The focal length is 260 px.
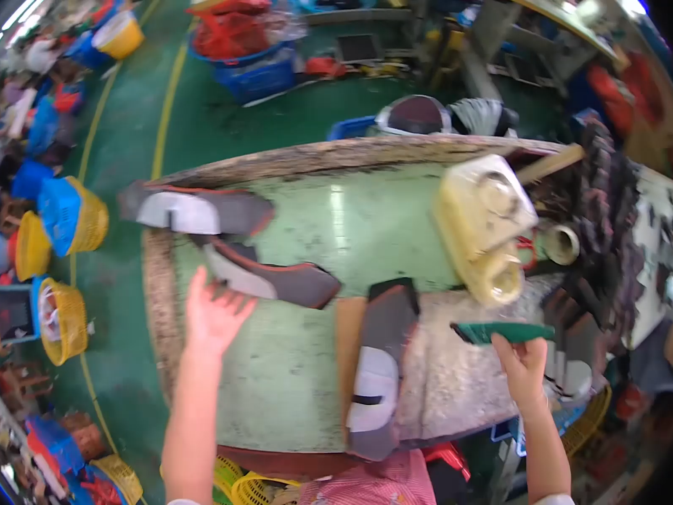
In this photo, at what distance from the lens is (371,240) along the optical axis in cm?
42.9

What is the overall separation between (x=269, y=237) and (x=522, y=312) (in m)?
0.47

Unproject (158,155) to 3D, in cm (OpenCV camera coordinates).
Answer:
(-107.4, -59.3, 124.1)

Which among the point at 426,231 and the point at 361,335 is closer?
the point at 361,335

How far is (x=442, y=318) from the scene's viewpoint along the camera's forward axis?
1.230ft

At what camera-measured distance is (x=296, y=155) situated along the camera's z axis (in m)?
0.36

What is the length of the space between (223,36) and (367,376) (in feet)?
4.39

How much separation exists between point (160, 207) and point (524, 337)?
55.1cm

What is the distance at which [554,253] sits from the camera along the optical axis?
15.02 inches

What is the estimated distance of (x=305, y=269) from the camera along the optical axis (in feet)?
1.24

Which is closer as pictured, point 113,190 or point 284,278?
point 284,278

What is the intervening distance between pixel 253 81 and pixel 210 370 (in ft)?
4.31

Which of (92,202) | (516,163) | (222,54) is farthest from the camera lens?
(92,202)

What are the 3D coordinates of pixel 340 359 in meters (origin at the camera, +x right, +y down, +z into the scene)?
(0.008, 0.168, 0.389)

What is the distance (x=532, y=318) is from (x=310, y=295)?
41.0 cm

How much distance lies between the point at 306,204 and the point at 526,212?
34.3 centimetres

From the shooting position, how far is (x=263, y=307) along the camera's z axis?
0.42 metres

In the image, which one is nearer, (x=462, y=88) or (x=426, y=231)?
(x=426, y=231)

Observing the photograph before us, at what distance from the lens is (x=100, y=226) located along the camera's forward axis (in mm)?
1107

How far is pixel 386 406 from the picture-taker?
12.96 inches

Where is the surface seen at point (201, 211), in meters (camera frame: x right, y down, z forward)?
(-0.211, -0.064, 0.368)

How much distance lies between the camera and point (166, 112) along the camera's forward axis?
3.934ft

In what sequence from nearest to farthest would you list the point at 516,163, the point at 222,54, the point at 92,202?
the point at 516,163, the point at 222,54, the point at 92,202
